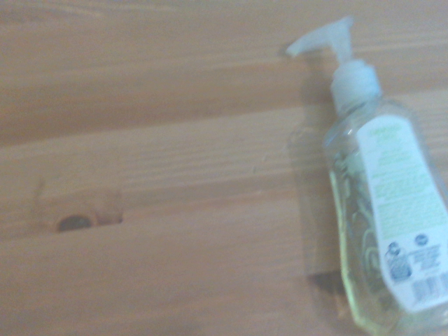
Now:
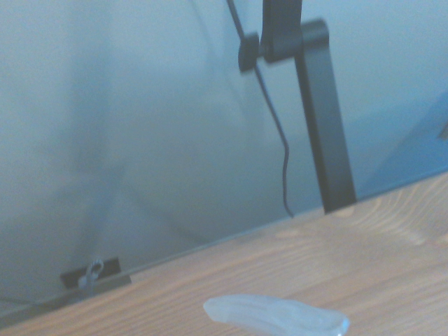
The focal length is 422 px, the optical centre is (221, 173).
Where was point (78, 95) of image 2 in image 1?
out of view
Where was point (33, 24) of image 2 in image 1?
out of view
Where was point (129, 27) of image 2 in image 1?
out of view
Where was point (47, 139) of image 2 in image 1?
out of view
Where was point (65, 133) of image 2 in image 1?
out of view
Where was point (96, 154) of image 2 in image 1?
out of view
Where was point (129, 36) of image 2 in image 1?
out of view
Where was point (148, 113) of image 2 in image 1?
out of view
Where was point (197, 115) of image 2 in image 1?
out of view
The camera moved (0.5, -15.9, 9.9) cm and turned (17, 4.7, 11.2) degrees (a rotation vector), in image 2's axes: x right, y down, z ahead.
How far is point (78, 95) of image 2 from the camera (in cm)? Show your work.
Same point in image 1: out of view, so can't triangulate
Depth ≈ 57.2 cm
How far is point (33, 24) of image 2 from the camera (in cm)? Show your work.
Same point in image 1: out of view, so can't triangulate
Depth ≈ 47.9 cm
